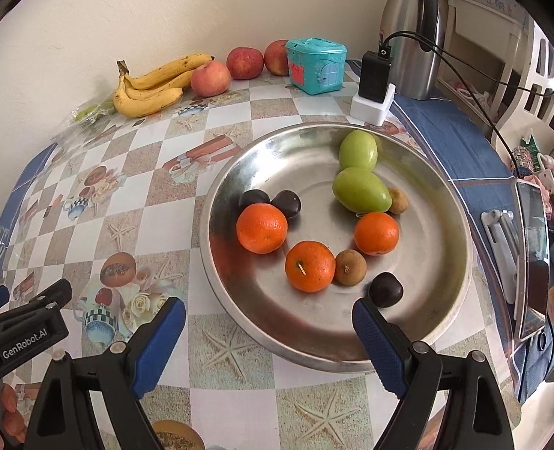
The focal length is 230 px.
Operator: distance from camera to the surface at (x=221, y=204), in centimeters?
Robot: About 19.0 centimeters from the camera.
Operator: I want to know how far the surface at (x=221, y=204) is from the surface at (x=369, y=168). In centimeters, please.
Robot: I'd say 14.1 centimeters.
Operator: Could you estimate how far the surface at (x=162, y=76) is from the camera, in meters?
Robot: Around 0.344 meters.
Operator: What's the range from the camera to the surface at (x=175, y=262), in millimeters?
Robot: Looks like 192 millimeters.
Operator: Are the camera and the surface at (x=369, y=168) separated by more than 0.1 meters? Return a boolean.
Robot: true
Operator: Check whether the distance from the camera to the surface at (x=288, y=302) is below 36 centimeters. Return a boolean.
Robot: true
